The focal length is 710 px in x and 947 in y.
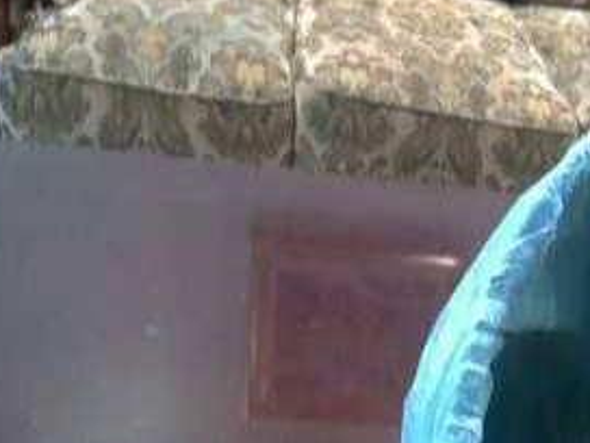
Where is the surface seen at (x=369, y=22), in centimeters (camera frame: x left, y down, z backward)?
(-16.4, -31.9, -150.8)

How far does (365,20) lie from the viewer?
1.521 metres

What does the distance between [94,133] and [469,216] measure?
72.3 centimetres

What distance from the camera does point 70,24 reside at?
1.363 m

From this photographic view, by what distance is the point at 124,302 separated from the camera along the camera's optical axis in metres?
0.729

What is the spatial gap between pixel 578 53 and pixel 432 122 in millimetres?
499

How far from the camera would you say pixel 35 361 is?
662 mm

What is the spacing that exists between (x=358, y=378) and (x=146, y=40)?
0.832 metres

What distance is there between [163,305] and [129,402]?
0.118 meters

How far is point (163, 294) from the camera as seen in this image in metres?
0.746

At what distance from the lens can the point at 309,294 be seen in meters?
0.766

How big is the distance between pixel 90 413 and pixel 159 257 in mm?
199

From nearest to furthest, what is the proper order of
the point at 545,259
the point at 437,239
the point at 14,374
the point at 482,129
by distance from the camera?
1. the point at 545,259
2. the point at 14,374
3. the point at 437,239
4. the point at 482,129

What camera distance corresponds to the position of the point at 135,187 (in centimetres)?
89.6

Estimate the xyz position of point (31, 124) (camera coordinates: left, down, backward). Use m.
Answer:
(0.453, -0.126, -1.309)

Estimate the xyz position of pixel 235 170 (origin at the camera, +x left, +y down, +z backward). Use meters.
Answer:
(0.074, -0.051, -0.949)

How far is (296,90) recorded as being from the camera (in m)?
1.336

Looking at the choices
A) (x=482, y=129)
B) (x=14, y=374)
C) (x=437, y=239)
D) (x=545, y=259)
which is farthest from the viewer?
(x=482, y=129)

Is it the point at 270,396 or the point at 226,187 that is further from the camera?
the point at 226,187

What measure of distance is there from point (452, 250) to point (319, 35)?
0.702 metres

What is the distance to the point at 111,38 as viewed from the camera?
52.95 inches

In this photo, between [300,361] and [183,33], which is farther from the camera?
[183,33]

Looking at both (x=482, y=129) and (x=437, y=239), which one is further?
(x=482, y=129)
